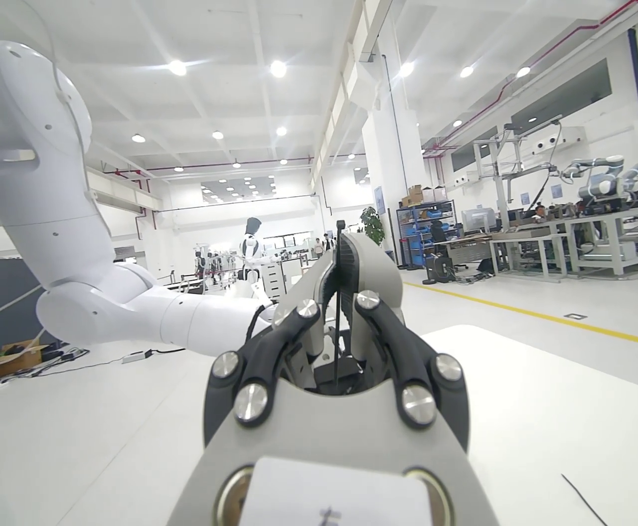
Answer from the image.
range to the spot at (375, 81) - 4.073 m
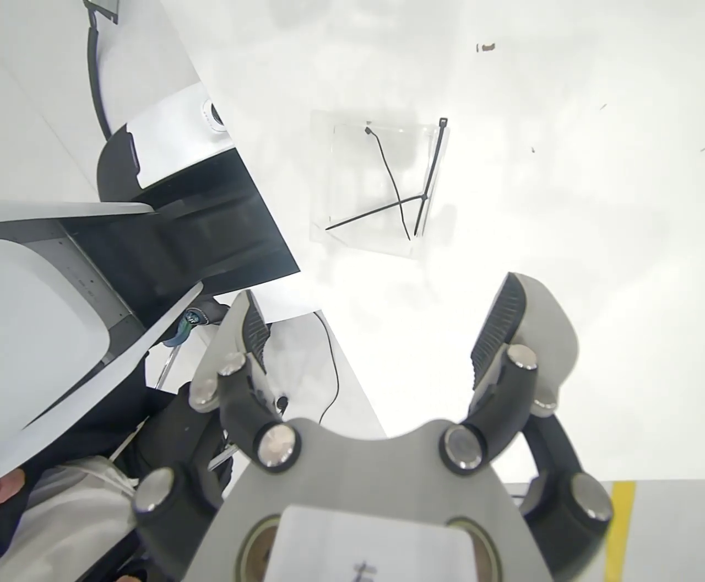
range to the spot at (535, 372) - 0.070 m
